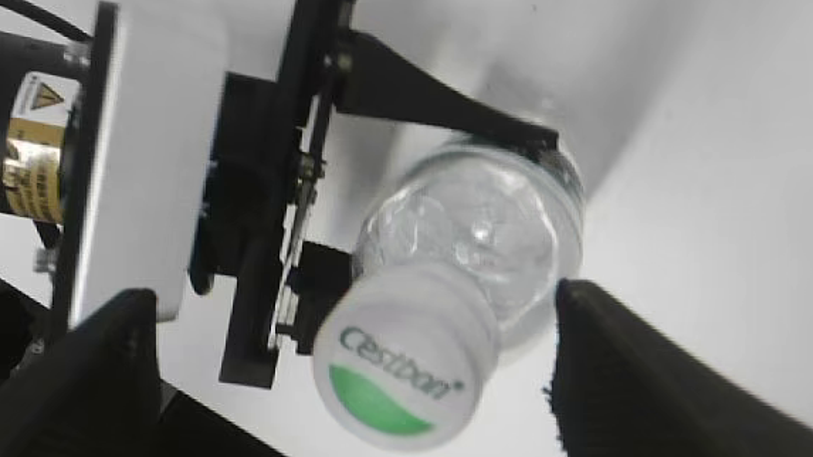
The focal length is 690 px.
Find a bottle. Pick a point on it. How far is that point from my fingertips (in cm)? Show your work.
Where the fingertips would meet: pixel (356, 339), depth ≈ 12.1 cm
Bottle: pixel (466, 251), depth ≈ 17.9 cm
Forward = object depth − fingertip depth = 17.9 − 12.1 = 5.8 cm
Right of the fingertips ≈ 2.7 cm
Down from the fingertips ≈ -1.0 cm
Total distance = √(forward² + right² + down²) = √(5.8² + 2.7² + (-1.0)²) = 6.5 cm
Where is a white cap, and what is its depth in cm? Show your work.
Position in the image: (406, 351)
Opposite edges: (364, 439), (446, 266)
Apparent size = √((446 − 364)² + (439 − 266)²) = 191 px
Real size ≈ 3.6 cm
Distance from the camera = focal length × real size ÷ apparent size = 690 × 3.6 ÷ 191 = 13.0 cm
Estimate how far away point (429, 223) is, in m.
0.18
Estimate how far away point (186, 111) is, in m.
0.14
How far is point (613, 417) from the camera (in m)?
0.10
